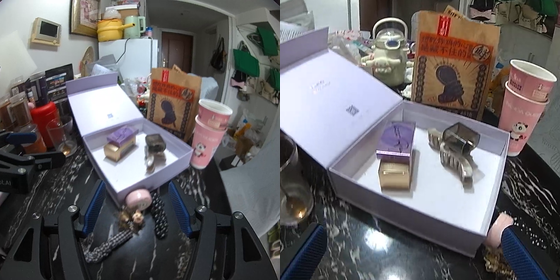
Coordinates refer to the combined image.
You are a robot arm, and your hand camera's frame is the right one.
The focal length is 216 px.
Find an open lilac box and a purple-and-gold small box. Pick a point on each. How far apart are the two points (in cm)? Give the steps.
Open lilac box: pixel (424, 224), depth ≈ 25.4 cm
Purple-and-gold small box: pixel (396, 154), depth ≈ 30.7 cm
Offset in the image plane ≈ 9.4 cm
Depth offset = 30.7 − 25.4 = 5.3 cm
Straight-line distance = √(offset in the image plane² + depth offset²) = √(9.4² + 5.3²) = 10.8 cm
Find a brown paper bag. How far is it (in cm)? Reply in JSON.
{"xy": [454, 66], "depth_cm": 36.7}
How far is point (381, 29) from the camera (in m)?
0.507
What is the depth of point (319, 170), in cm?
35.3
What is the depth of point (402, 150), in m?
0.311
